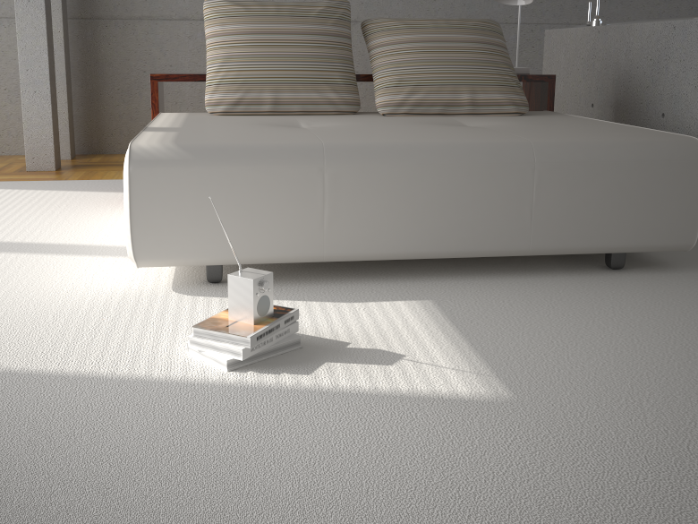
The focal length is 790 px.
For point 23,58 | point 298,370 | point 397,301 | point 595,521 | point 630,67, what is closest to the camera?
point 595,521

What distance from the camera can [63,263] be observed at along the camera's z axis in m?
3.13

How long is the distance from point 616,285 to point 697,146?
2.03ft

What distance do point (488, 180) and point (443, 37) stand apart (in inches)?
59.9

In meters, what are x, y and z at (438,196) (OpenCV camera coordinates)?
(0.32, -0.24, 2.85)

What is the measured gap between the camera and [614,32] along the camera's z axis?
15.9 ft

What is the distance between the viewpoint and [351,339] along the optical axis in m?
2.35

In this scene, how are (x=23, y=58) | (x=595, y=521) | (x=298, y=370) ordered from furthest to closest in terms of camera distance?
(x=23, y=58), (x=298, y=370), (x=595, y=521)

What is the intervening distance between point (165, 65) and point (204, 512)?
17.9 feet

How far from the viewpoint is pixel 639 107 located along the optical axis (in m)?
4.62

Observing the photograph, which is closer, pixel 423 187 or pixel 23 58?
pixel 423 187

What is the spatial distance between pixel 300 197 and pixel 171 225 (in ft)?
1.50

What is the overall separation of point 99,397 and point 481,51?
113 inches

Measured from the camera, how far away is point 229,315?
2.22m

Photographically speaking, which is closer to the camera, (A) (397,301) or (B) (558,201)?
(A) (397,301)

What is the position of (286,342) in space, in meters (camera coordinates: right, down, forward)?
(-0.18, 0.23, 2.24)

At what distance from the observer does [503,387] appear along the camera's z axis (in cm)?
204

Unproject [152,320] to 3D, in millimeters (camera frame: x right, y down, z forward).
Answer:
(-619, 182, 2496)

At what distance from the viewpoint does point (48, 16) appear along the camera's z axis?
5.35 metres

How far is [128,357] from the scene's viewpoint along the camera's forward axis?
219 centimetres

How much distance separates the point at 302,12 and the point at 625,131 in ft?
5.82

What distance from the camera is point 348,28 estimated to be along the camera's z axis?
4161mm

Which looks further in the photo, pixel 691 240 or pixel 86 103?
pixel 86 103
